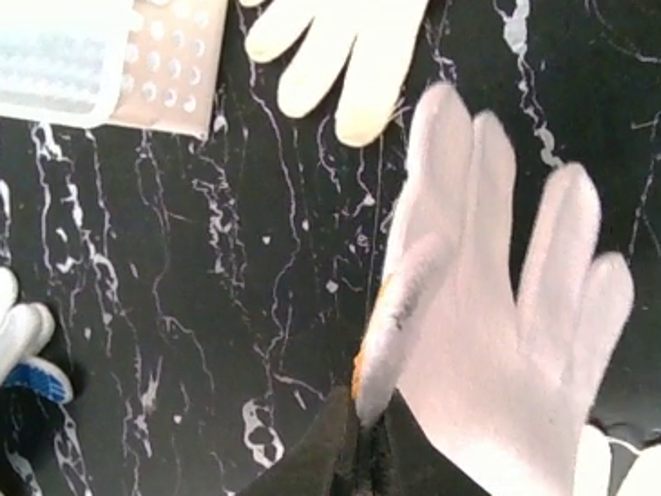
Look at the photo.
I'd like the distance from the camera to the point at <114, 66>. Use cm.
The depth is 33.8 cm.
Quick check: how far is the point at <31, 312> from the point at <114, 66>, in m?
Approximately 0.216 m.
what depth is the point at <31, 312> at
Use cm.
48.3 cm.
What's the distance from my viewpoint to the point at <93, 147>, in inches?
Maybe 18.4 in.
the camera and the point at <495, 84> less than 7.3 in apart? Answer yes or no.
no
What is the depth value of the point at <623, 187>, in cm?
About 29.8 cm from the camera.
